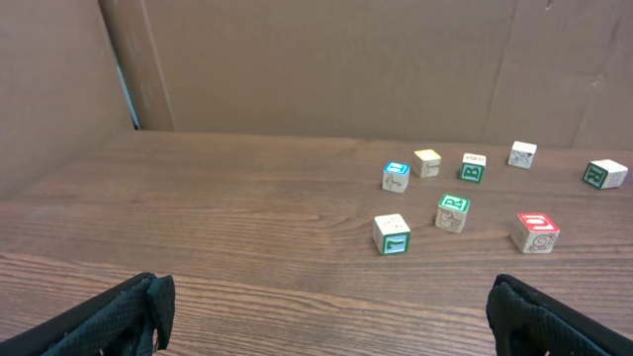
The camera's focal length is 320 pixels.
Query: Which is safer from a crop that removes the bottom part of the photo, the white-green cube at (392, 232) or the teal-topped cube at (473, 162)?
Result: the teal-topped cube
Query: In the camera's view, shifting the gripper which way, right or left, would widen the sideways gap to the teal-topped cube at (473, 162)?
Result: left
Query: If the white-green cube at (392, 232) were removed, would the number of items to the left of the gripper, from the camera's view, go down?
Result: no
